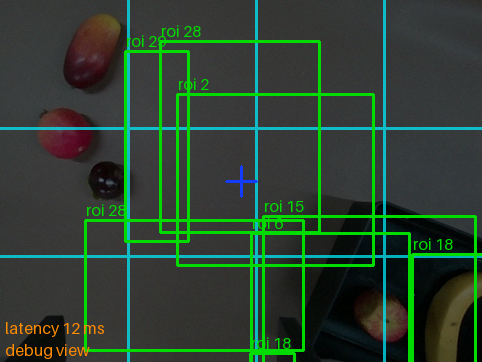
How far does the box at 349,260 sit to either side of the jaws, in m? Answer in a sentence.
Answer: The left/right displacement of the box at 349,260 relative to the tool tip is 0.224 meters to the right.
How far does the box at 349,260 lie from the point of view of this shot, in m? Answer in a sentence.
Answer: The box at 349,260 appears at a camera distance of 0.494 meters.
